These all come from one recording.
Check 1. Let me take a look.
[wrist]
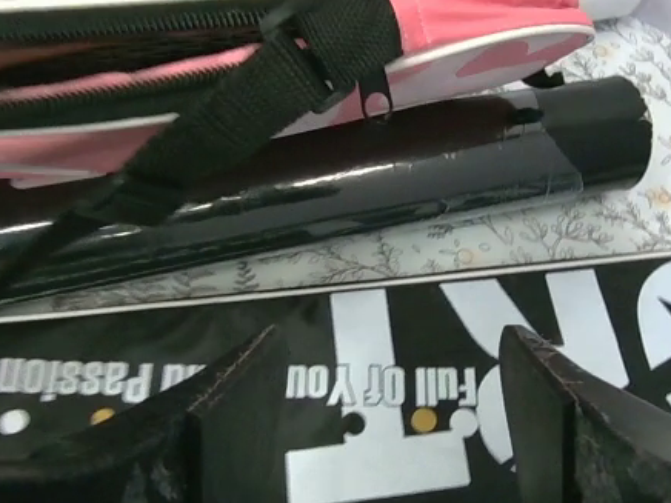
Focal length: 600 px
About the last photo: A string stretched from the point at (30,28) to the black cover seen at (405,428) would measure 22 centimetres.
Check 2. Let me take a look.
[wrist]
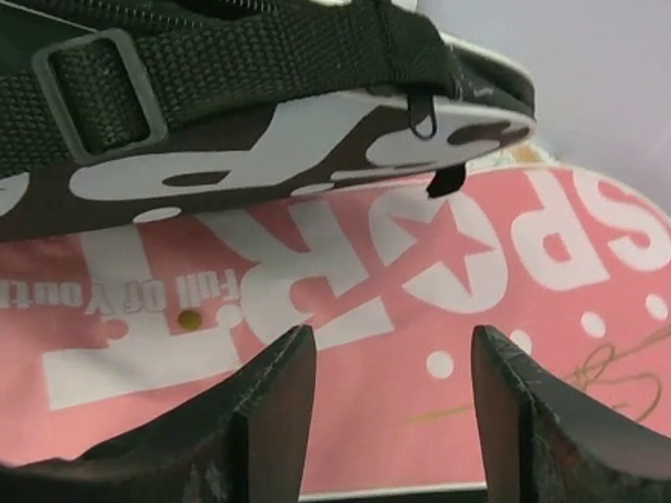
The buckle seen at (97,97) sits 12 centimetres from the camera.
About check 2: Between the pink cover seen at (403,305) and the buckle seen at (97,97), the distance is 25 centimetres.
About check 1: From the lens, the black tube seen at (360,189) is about 30 centimetres away.
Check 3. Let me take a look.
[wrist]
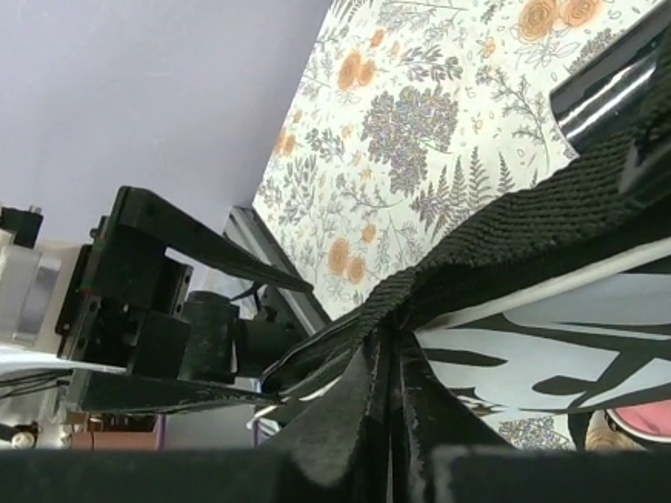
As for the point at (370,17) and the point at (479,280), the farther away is the point at (370,17).
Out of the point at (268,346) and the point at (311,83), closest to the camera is the point at (268,346).
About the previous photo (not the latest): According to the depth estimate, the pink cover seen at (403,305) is 35 centimetres from the camera.
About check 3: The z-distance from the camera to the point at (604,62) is 32 centimetres.
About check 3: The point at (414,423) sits 8 centimetres from the camera.
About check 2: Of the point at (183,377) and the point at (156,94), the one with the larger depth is the point at (183,377).
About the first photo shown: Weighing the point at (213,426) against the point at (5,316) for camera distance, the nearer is the point at (213,426).
